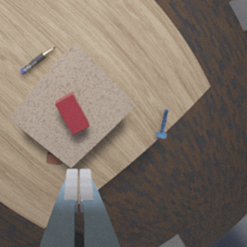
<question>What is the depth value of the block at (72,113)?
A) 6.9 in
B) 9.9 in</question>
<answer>B</answer>
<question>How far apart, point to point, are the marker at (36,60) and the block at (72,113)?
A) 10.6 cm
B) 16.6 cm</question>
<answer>B</answer>
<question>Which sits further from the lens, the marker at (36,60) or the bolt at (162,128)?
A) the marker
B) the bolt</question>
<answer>B</answer>
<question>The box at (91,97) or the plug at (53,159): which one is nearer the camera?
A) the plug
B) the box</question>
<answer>B</answer>
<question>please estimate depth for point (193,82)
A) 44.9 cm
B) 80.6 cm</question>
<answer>A</answer>
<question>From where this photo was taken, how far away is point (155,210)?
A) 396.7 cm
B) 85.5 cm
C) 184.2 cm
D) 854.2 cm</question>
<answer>C</answer>
